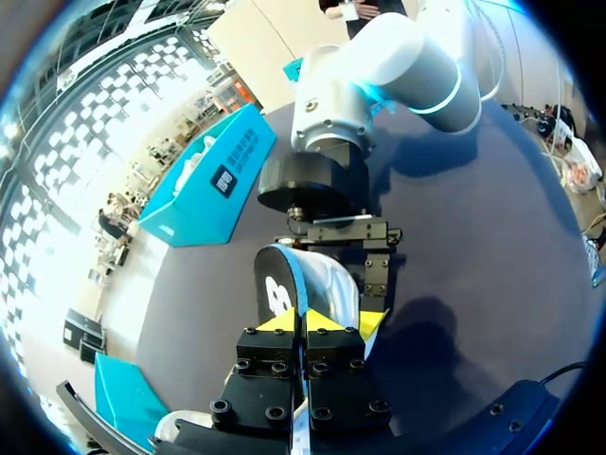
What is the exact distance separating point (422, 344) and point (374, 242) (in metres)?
0.119

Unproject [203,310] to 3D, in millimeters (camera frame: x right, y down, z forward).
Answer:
(-182, 145, 318)

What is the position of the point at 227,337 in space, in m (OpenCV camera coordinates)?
(-0.113, 0.162, 0.261)

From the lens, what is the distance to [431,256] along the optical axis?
0.190 metres

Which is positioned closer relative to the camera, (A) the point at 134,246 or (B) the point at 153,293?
(B) the point at 153,293

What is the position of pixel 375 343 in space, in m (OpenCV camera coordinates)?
(0.076, 0.114, 0.173)

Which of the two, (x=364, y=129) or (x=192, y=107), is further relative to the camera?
(x=192, y=107)

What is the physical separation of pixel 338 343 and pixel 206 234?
1.195ft

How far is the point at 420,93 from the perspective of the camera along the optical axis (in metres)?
0.142

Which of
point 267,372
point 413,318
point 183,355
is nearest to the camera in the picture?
point 267,372

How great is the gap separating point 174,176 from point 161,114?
7.372m

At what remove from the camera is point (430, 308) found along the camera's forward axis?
16.3 cm

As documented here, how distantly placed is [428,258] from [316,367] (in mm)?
186

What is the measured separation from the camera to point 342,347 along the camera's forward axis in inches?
2.90

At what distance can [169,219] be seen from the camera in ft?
1.127

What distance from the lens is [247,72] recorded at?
1753mm

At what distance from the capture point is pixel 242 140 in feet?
1.415

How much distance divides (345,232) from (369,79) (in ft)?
0.557

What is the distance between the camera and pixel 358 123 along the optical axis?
172 millimetres

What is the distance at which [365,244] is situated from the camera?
156 millimetres

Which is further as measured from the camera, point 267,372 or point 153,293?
point 153,293

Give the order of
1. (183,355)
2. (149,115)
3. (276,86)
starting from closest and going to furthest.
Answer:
(183,355) → (276,86) → (149,115)

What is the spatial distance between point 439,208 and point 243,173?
39.3 centimetres
